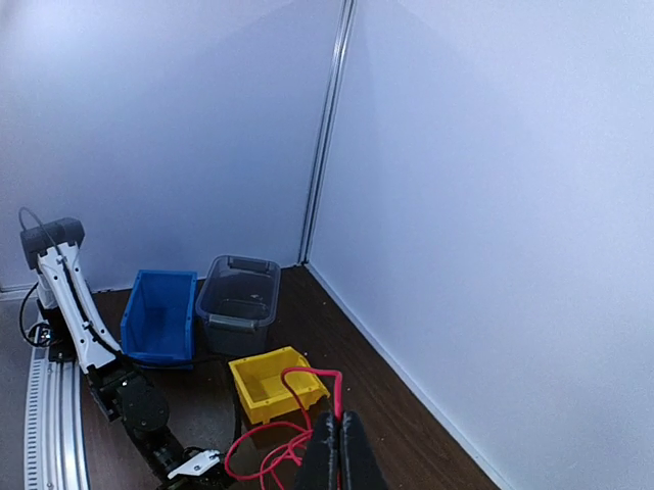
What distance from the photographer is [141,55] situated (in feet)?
2.119

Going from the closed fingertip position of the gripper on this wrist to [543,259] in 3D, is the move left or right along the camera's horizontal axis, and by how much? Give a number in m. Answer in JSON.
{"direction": "right", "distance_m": 0.346}

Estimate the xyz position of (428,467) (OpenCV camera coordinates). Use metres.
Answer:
(0.191, 0.443, 0.568)

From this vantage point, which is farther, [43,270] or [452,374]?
[452,374]

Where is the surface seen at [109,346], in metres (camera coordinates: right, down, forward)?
(-0.300, 0.140, 0.387)

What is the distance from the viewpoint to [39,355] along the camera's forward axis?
22.17 inches

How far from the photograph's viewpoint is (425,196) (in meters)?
0.715

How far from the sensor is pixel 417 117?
27.83 inches

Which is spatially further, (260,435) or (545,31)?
(260,435)

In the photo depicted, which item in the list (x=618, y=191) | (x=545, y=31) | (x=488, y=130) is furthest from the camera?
(x=488, y=130)

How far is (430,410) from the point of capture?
2.304ft

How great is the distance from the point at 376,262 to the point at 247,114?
0.519m

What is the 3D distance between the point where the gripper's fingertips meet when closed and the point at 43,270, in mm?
469

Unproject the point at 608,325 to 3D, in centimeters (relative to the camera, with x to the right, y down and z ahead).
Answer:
(42.0, 12.5, 40.0)

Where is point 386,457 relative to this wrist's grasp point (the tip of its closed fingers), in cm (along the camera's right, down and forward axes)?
(10.5, 36.4, 48.9)

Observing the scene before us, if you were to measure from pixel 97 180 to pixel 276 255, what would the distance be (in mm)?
625

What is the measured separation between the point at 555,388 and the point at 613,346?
134mm

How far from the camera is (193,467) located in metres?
0.324

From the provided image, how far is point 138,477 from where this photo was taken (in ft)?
1.421

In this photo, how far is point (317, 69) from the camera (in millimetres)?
900

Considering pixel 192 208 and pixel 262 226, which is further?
pixel 262 226

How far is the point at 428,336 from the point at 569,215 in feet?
1.354

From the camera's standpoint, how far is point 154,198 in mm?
843

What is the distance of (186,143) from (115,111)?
0.680 feet

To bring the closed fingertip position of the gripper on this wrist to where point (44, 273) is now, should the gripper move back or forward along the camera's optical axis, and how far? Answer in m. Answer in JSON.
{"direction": "forward", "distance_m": 0.262}

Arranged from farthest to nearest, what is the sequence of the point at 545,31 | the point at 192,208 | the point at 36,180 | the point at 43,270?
the point at 192,208 → the point at 36,180 → the point at 545,31 → the point at 43,270

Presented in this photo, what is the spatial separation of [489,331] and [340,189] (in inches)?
22.66
